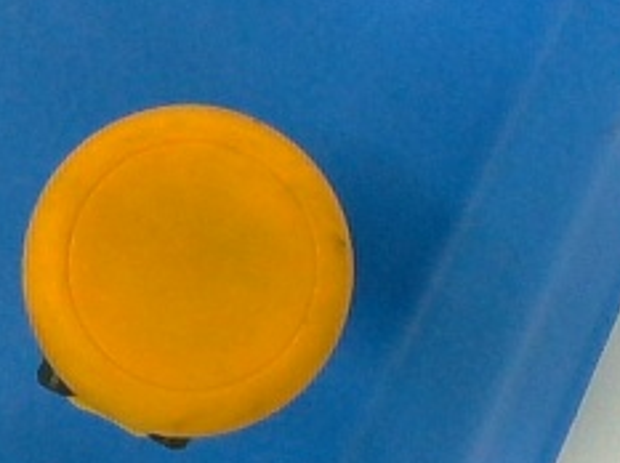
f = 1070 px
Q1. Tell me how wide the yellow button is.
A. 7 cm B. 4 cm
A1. B. 4 cm

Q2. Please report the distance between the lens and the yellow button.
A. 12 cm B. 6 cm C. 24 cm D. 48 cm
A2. A. 12 cm

